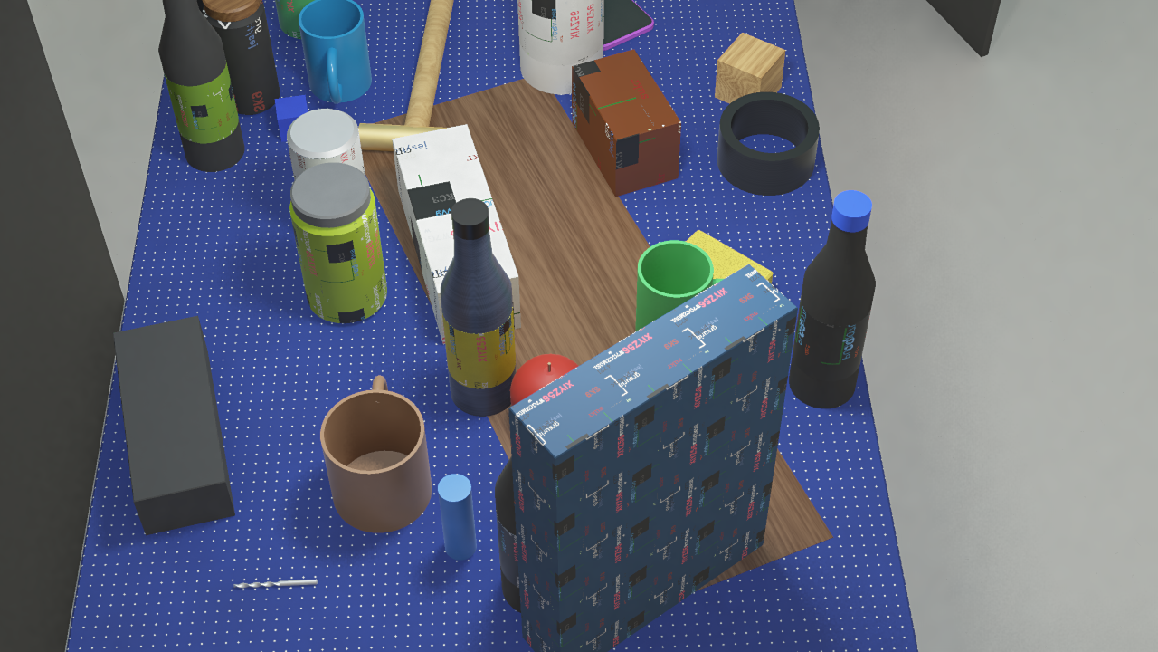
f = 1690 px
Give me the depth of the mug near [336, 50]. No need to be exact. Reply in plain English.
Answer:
The camera is separated from the mug near [336, 50] by 170 centimetres.
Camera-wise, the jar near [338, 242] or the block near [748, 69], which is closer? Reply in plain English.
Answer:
Comparing the jar near [338, 242] with the block near [748, 69], the nearer to the camera is the jar.
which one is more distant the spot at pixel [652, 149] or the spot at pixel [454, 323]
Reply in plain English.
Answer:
When the spot at pixel [652, 149] and the spot at pixel [454, 323] are compared by camera distance, the farther is the spot at pixel [652, 149].
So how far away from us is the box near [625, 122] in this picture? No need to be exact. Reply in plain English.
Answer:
The camera sees the box near [625, 122] at a depth of 162 centimetres.
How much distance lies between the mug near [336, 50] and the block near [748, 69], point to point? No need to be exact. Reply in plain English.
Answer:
The actual distance between the mug near [336, 50] and the block near [748, 69] is close to 42 centimetres.
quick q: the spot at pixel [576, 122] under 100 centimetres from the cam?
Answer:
no
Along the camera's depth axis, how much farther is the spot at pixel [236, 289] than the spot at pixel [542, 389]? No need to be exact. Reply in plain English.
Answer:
Along the optical axis, the spot at pixel [236, 289] is offset behind the spot at pixel [542, 389] by 46 centimetres.
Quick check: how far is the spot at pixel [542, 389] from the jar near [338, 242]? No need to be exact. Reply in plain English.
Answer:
The straight-line distance between the spot at pixel [542, 389] and the jar near [338, 242] is 41 centimetres.
